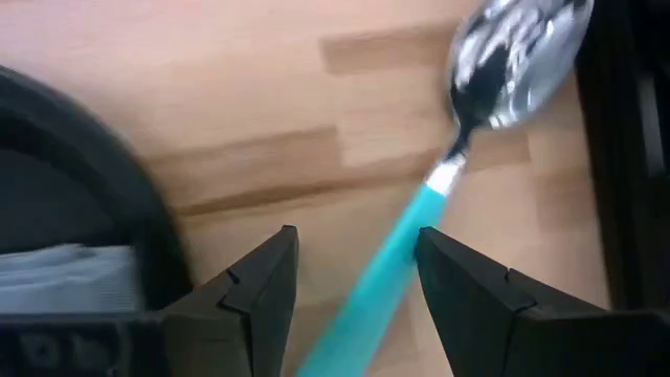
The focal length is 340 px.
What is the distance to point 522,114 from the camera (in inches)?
4.79

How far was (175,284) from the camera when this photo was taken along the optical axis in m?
0.096

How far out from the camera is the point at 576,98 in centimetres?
13.2

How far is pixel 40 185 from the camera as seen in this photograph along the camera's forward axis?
99 mm

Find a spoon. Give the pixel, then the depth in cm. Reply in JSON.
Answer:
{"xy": [420, 209], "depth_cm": 11.7}

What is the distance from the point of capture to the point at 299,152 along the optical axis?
0.116 metres

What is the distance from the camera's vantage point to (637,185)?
0.119 metres

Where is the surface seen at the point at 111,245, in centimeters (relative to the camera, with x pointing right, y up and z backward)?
(-6.6, -1.8, -10.1)

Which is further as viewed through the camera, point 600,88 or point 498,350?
point 600,88

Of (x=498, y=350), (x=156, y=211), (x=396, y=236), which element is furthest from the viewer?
(x=396, y=236)

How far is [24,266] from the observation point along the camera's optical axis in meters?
0.097

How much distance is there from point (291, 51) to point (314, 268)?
2.90 inches

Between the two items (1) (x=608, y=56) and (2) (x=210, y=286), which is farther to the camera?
(1) (x=608, y=56)

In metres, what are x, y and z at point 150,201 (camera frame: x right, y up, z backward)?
(-0.051, -0.004, -0.094)

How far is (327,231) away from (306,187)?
0.055 feet

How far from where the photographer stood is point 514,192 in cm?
12.9

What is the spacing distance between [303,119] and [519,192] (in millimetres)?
86

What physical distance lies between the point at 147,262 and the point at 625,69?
0.536 feet
